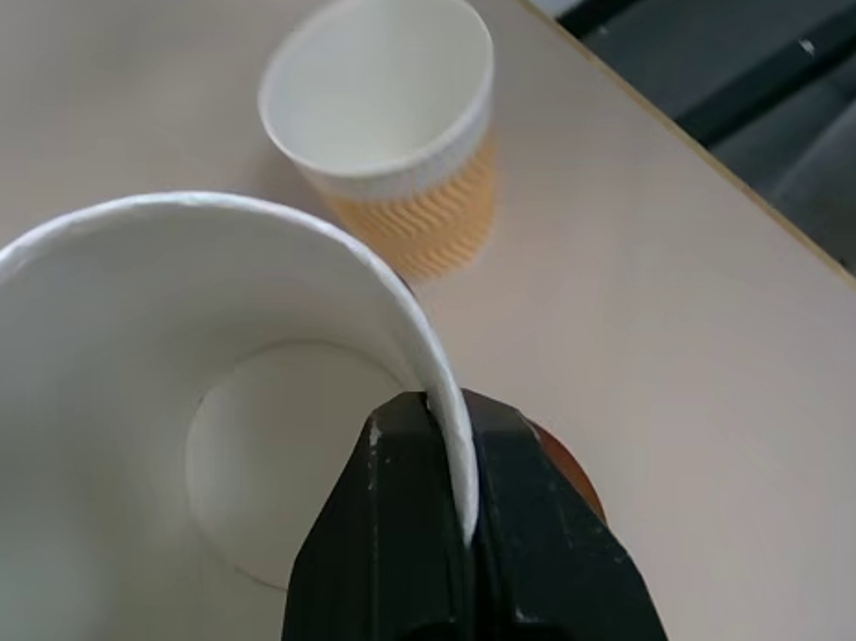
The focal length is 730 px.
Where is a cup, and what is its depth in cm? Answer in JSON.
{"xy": [376, 96], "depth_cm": 24.7}
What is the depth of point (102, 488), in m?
0.121
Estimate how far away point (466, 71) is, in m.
0.228
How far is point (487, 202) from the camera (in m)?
0.262
